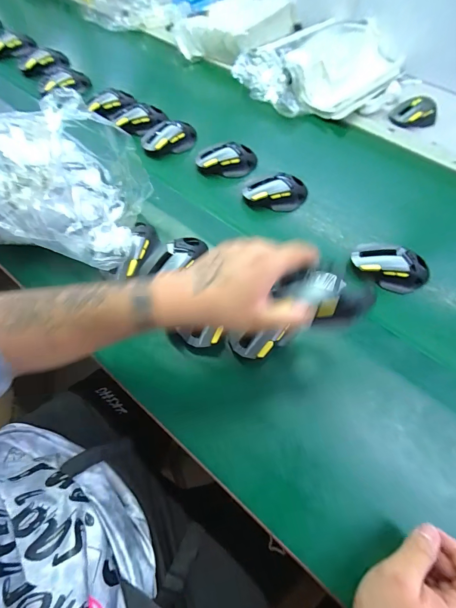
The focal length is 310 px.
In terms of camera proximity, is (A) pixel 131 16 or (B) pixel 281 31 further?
(A) pixel 131 16

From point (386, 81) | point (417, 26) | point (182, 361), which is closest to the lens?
point (182, 361)

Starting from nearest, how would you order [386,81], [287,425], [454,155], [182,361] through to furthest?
1. [287,425]
2. [182,361]
3. [454,155]
4. [386,81]

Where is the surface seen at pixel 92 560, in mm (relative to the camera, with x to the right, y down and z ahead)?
(-129, 244, 295)

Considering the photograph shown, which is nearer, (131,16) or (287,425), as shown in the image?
(287,425)

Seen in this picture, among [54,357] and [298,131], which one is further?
[298,131]

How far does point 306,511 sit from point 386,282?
12.99 inches

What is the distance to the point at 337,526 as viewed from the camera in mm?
338

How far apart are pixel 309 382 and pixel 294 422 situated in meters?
0.057

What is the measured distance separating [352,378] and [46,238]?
471 mm

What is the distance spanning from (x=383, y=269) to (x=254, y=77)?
0.515m

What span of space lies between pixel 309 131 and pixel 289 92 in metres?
0.097

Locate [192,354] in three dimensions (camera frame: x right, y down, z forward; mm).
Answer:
(-50, 70, 432)

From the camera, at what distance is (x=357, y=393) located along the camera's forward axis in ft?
1.311

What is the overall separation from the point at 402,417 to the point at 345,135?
1.904 ft

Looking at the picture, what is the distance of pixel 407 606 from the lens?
10.22 inches

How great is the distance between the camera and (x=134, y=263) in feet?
1.525

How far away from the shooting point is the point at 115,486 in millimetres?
411

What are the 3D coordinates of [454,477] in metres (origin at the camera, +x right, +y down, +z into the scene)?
(0.259, 0.199, 0.356)

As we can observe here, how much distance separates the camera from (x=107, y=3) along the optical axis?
83.0 cm

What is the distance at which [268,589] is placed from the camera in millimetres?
426

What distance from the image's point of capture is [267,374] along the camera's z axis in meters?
0.421

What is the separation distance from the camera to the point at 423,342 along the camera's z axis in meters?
0.440
